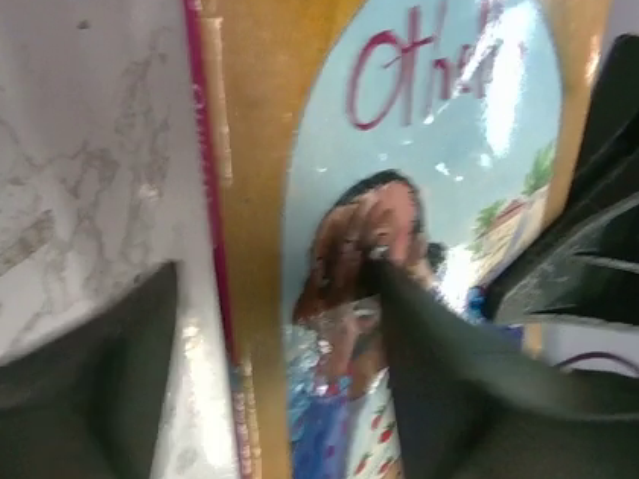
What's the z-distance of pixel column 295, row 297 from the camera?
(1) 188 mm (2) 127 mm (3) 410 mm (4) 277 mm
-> (2)
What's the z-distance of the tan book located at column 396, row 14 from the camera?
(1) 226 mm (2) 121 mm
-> (2)
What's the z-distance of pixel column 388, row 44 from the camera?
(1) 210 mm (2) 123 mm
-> (2)
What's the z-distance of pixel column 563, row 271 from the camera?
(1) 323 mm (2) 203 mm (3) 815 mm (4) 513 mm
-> (2)
